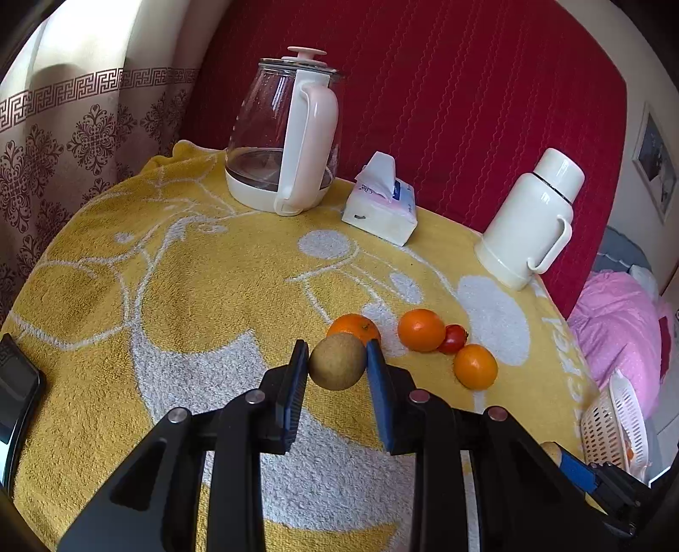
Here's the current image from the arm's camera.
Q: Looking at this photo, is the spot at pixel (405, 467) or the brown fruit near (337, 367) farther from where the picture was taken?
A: The more distant is the spot at pixel (405, 467).
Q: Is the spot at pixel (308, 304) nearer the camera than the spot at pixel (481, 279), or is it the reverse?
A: It's the spot at pixel (308, 304).
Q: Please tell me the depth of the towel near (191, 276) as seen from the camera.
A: Roughly 19.3 centimetres from the viewpoint.
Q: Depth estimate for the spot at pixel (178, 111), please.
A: Estimated at 57.4 centimetres.
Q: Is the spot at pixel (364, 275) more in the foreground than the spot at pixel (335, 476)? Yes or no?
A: No.
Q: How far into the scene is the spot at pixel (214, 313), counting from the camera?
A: Roughly 18.1 centimetres from the viewpoint.
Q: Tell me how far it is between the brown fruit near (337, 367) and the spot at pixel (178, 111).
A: About 87.6 centimetres.
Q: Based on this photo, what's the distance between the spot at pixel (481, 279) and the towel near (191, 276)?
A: Roughly 36.9 centimetres.
